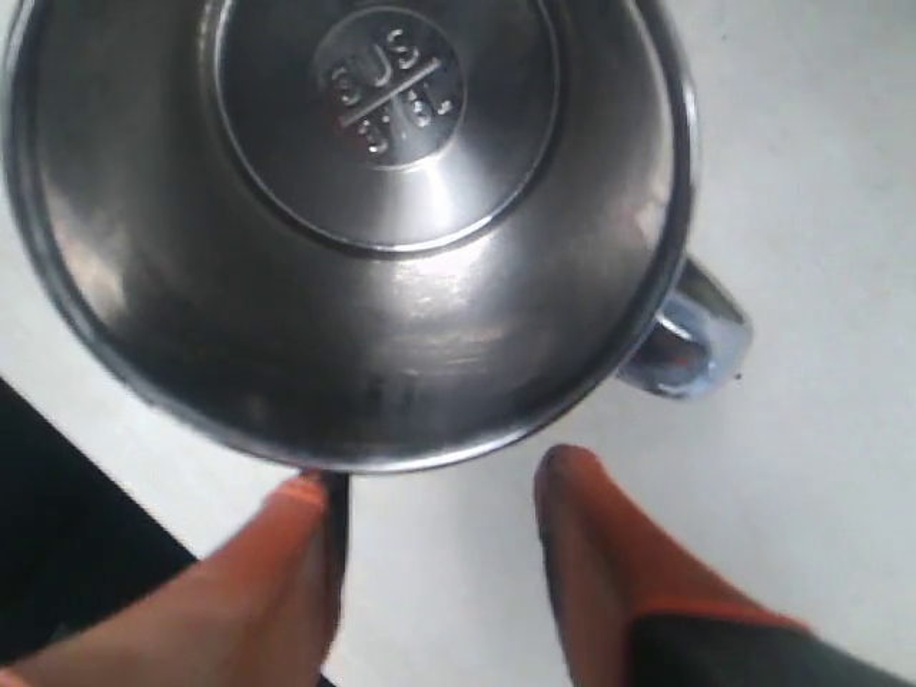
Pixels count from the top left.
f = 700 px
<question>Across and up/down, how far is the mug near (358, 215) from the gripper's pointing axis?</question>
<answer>left by 2.2 cm; up by 3.6 cm</answer>
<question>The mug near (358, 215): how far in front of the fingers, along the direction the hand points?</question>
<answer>around 6.1 cm</answer>
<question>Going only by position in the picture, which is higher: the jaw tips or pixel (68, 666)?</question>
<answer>the jaw tips</answer>
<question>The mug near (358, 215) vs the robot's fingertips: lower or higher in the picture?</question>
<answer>higher</answer>
